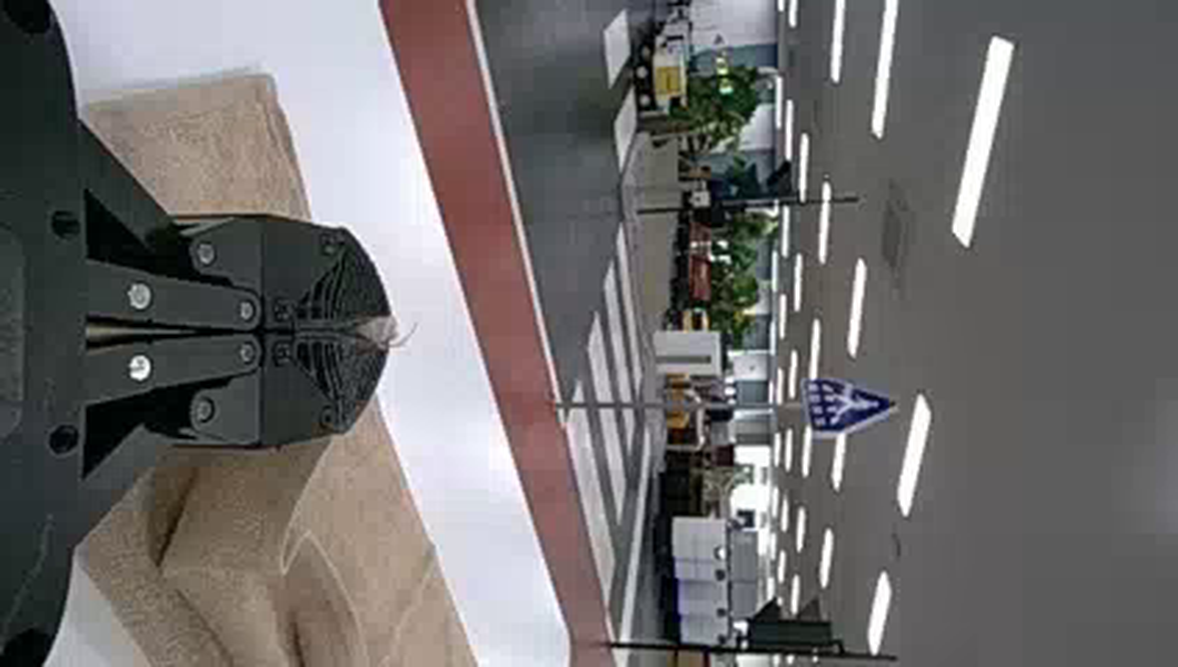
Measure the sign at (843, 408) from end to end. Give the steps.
Real span ~ 46.9 cm
Edge pixels: (807, 408), (896, 408)
Span in pixels = 896 - 807 = 89 px
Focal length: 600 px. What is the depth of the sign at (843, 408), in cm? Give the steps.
Depth = focal length * real span / span in pixels = 600 * 46.9 / 89 = 316.2 cm
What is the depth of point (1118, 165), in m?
2.483
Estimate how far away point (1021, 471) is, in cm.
341.0
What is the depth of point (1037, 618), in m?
3.273
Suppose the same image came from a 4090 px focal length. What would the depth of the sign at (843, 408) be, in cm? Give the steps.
Depth = focal length * real span / span in pixels = 4090 * 46.9 / 89 = 2155.3 cm
